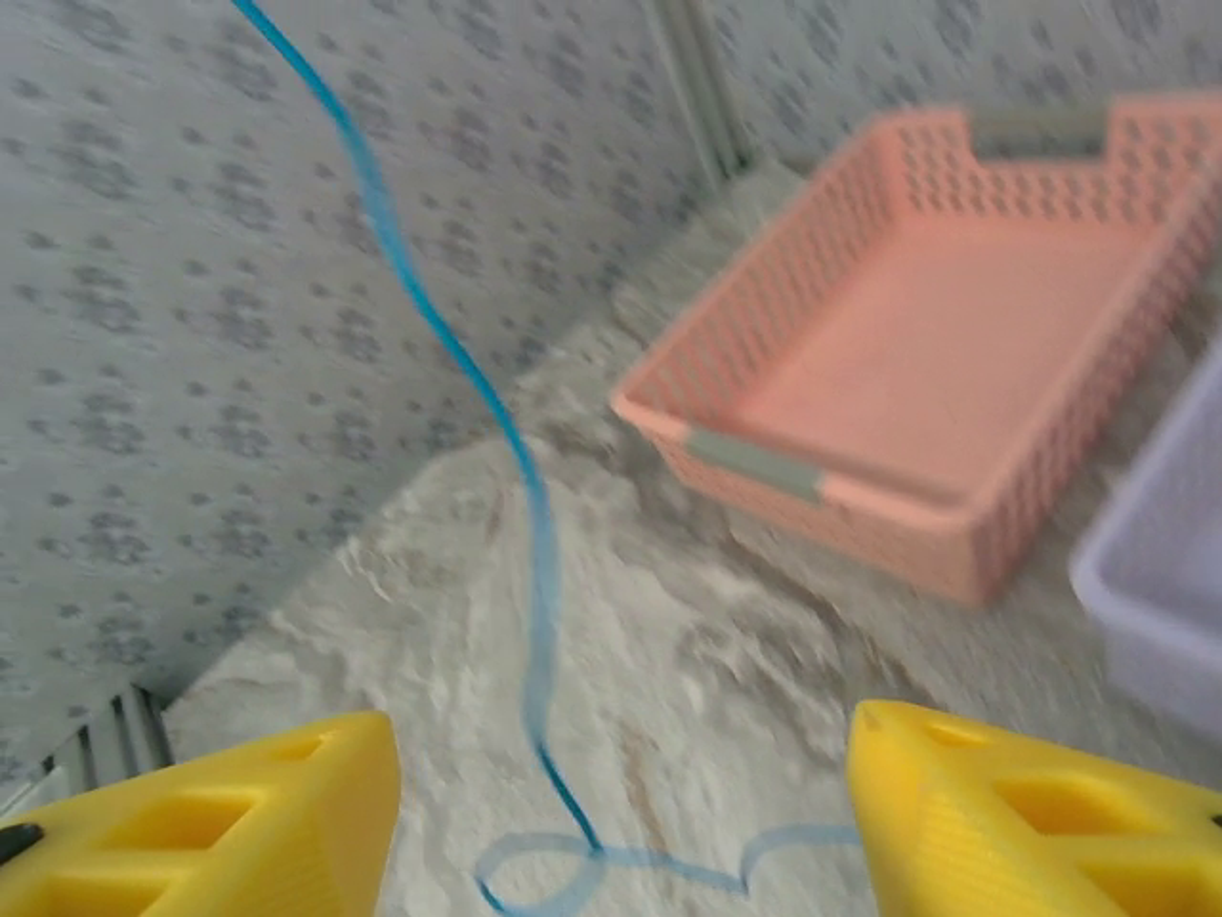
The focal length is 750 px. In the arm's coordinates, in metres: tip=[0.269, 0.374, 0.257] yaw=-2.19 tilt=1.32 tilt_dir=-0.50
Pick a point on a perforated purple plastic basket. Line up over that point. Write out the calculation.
Perforated purple plastic basket: pixel (1148, 562)
Going straight down, the gripper lands: below the image
Error right in the image ≈ 0.129 m
Error up in the image ≈ 0.139 m
Image right, in the arm's axes = (cos(yaw), sin(yaw)) = (cos(-2.19), sin(-2.19)) = (-0.580, -0.814)
Image up, in the arm's axes = (-sin(yaw), cos(yaw)) = (0.814, -0.580)
Move = error right × image right + error up × image up = 0.129 × (-0.580, -0.814) + 0.139 × (0.814, -0.580) = (0.038, -0.186) m
New position = tip + move = (0.269, 0.374) + (0.038, -0.186) = (0.307, 0.188) m
Length of the move = √(0.038² + (-0.186)²) = 0.190 m
Already lined up (within 0.02 m)? 0.190 ≥ 0.02, so no
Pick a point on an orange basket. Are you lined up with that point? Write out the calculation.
Orange basket: pixel (902, 371)
Going straight down, the gripper lands: below the image
Error right in the image ≈ 0.085 m
Error up in the image ≈ 0.323 m
Image right, in the arm's axes = (cos(yaw), sin(yaw)) = (cos(-2.19), sin(-2.19)) = (-0.580, -0.814)
Image up, in the arm's axes = (-sin(yaw), cos(yaw)) = (0.814, -0.580)
Move = error right × image right + error up × image up = 0.085 × (-0.580, -0.814) + 0.323 × (0.814, -0.580) = (0.214, -0.257) m
New position = tip + move = (0.269, 0.374) + (0.214, -0.257) = (0.483, 0.117) m
Length of the move = √(0.214² + (-0.257)²) = 0.334 m
Lined up (within 0.02 m)? 0.334 ≥ 0.02, so no
